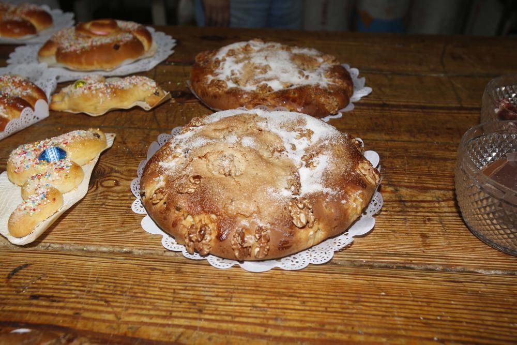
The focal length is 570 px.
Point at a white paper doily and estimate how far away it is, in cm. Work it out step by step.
Location: (265, 265)
Edge pixels: (133, 209), (366, 232)
Apparent span = √((366 - 133)² + (232 - 209)²) = 234 px
True span ≈ 30.0 cm
Depth = focal length · true span / apparent span = 570 · 30.0 / 234 = 73.1 cm
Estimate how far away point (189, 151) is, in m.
0.778
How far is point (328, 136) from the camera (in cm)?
81.0
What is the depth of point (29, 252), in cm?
73.6
